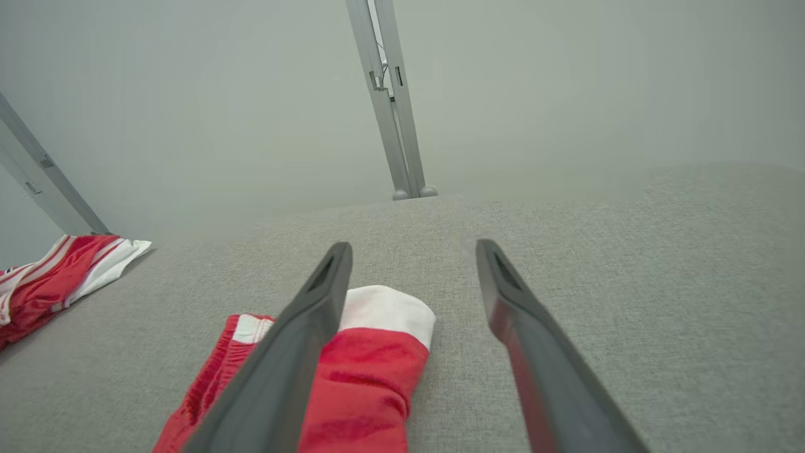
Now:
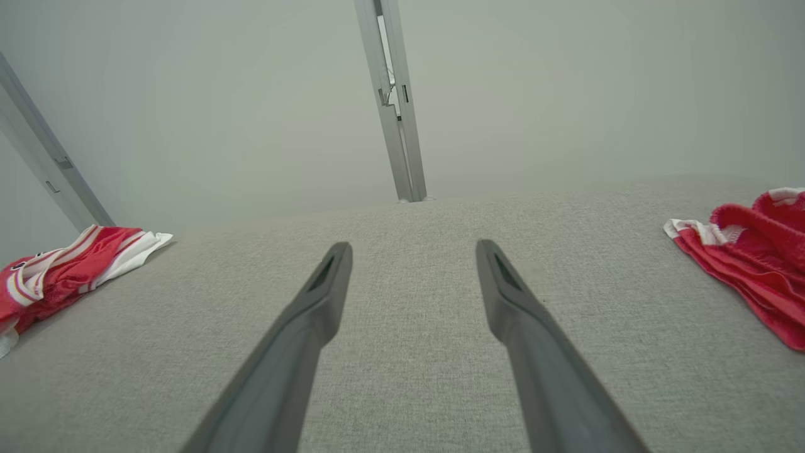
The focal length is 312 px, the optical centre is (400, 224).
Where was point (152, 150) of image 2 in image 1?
[133, 145]
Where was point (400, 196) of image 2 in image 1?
[396, 186]
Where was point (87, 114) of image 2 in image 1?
[62, 109]
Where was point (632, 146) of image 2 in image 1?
[647, 128]
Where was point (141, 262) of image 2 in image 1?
[118, 274]
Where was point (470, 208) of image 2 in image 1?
[473, 208]
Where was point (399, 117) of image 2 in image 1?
[392, 98]
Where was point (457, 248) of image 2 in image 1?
[459, 260]
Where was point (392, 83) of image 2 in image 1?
[384, 63]
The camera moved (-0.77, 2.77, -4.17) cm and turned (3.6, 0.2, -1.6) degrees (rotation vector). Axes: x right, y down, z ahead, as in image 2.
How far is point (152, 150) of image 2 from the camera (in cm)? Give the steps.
Match in image 1: (133, 145)
Lens distortion: too large to triangulate
Estimated depth ≈ 82.2 cm
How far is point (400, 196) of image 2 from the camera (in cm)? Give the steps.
Match in image 1: (396, 186)
Lens distortion: small
With the camera's turn undone = (396, 186) rotated by (-3.6, -0.2, 1.6) degrees = (396, 206)
Shift in y = 206 - 196 = 10 px
Pixels from centre = 206 - 224 = -18 px
Depth = (focal length × move down - pixels from centre × move ahead) / shift = (312 × 2.77 - (-18) × (-4.17)) / 10 = (864.24 - 75.06) / 10 = 789.18 / 10 = 78.9 cm
